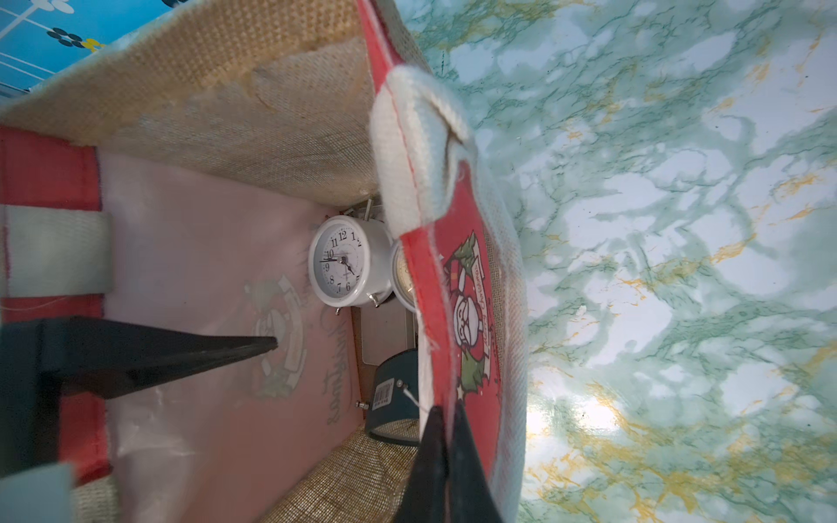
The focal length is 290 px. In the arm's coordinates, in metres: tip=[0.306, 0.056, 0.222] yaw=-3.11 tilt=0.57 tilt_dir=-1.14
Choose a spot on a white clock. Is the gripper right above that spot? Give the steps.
White clock: pixel (350, 246)
Spot straight below the gripper: (484, 323)
Error right in the picture ≈ -0.122 m
Error up in the picture ≈ 0.071 m
Picture right, in the arm's axes = (cos(yaw), sin(yaw)) = (cos(-3.11), sin(-3.11)) = (-1.000, -0.032)
Picture up, in the arm's axes = (-sin(yaw), cos(yaw)) = (0.032, -1.000)
Move = error right × picture right + error up × picture up = -0.122 × (-1.000, -0.032) + 0.071 × (0.032, -1.000) = (0.124, -0.067) m
New position = tip + move = (0.306, 0.056) + (0.124, -0.067) = (0.430, -0.011) m
Length of the move = √(0.124² + (-0.067)²) = 0.141 m
Lined up (within 0.02 m)? 0.141 ≥ 0.02, so no
